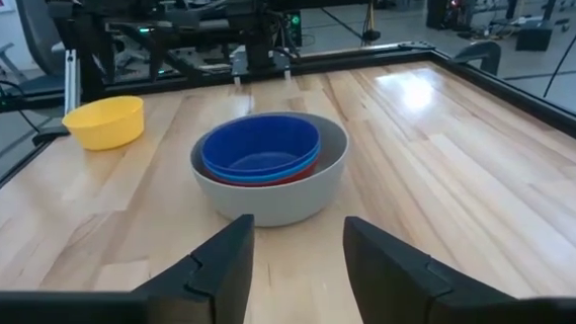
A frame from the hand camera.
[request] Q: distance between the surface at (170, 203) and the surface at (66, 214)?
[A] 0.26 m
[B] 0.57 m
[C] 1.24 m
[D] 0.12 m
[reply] [D] 0.12 m
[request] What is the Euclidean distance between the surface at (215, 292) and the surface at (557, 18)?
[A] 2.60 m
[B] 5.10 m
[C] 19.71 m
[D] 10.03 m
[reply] [B] 5.10 m
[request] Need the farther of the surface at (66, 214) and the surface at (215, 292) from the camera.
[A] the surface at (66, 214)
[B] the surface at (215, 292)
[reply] [A] the surface at (66, 214)
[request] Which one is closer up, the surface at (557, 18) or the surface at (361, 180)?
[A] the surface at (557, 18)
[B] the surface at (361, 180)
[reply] [B] the surface at (361, 180)
